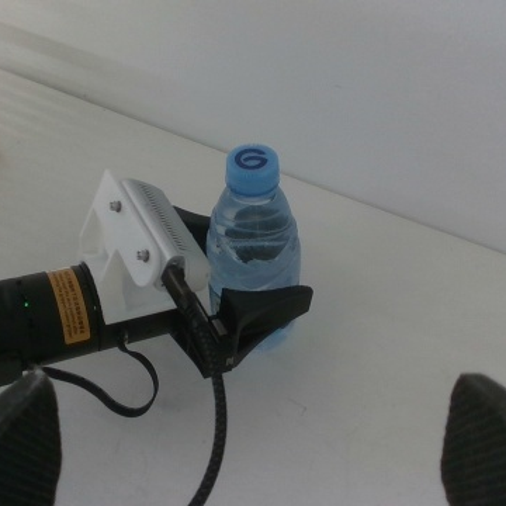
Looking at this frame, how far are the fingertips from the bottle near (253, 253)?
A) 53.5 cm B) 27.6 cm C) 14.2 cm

B

